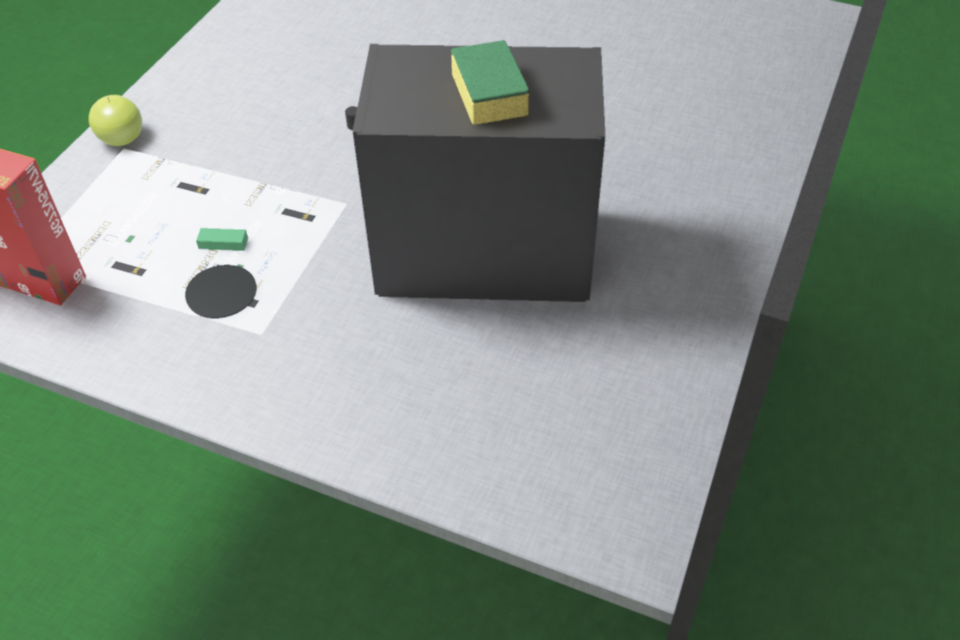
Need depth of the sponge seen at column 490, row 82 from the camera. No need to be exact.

121 centimeters

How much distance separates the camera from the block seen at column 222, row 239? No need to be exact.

147 centimeters

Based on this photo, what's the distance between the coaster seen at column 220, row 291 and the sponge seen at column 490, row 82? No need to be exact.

49 centimeters

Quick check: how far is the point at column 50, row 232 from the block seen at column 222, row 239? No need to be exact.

23 centimeters

